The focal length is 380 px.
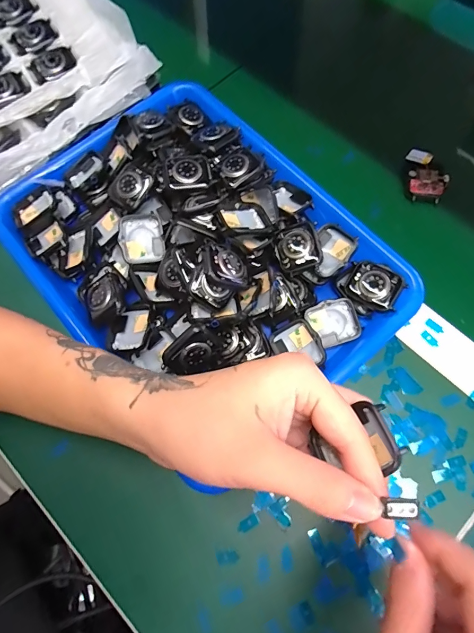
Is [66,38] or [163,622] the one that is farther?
[66,38]

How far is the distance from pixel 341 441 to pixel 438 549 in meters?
0.071

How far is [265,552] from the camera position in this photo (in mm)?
282

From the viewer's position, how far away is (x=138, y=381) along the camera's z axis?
7.68 inches

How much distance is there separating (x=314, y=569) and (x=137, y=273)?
0.269 m

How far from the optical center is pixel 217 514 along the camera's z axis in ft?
0.953

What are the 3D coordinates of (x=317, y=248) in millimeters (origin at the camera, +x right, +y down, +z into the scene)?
(68, -57, 318)

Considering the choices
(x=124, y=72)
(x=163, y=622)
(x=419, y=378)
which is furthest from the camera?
(x=124, y=72)

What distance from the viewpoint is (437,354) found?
322mm

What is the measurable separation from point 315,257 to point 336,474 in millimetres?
191

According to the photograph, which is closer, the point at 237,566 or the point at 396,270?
the point at 237,566

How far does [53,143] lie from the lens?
0.355 meters

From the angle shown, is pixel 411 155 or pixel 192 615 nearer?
pixel 192 615

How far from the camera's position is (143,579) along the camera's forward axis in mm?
278

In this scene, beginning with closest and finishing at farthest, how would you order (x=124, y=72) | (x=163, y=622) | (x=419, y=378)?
1. (x=163, y=622)
2. (x=419, y=378)
3. (x=124, y=72)

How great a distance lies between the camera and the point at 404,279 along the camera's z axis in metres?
0.313

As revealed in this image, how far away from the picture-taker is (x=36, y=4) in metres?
0.404

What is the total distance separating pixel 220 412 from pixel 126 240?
214 millimetres

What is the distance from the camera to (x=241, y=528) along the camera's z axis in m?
0.286

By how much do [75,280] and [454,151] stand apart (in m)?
0.814

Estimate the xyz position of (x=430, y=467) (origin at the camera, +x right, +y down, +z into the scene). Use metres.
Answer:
(0.151, 0.118, 0.295)

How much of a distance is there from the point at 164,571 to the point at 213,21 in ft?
3.286

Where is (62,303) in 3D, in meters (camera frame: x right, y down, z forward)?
(-0.154, -0.011, 0.330)
